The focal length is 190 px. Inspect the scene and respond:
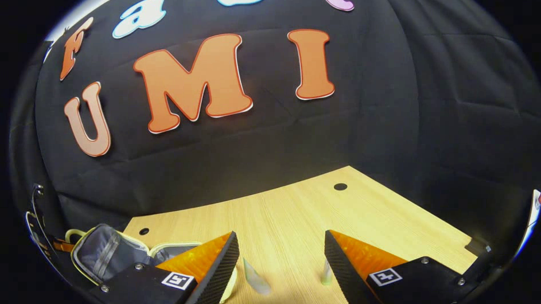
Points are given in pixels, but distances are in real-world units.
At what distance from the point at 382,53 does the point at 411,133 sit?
0.42 metres

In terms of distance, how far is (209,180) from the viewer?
2.182 feet

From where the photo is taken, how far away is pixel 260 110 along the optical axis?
595 mm

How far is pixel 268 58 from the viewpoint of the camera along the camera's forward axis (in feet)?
1.72

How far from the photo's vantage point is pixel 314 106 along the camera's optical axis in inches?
24.96

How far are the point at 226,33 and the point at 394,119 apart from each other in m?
0.76

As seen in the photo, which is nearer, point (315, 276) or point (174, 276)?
point (174, 276)

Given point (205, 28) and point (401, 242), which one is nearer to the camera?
point (401, 242)

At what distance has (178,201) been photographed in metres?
0.67

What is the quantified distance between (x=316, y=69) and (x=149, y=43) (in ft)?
1.94

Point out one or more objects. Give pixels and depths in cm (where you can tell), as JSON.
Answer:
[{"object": "table", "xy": [298, 217], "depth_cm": 55.1}, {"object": "pale tube", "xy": [256, 277]}, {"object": "suitcase", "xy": [105, 252]}, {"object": "black cloth wall", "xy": [366, 131], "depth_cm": 73.9}]

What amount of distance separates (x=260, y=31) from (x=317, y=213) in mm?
697

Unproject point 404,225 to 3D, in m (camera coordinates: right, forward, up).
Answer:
(0.379, 0.381, -0.238)

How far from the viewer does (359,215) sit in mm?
488

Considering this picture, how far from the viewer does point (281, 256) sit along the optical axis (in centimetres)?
40.8

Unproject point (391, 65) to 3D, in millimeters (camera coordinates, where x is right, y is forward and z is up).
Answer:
(512, 576, 421)

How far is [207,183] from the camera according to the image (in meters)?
0.67
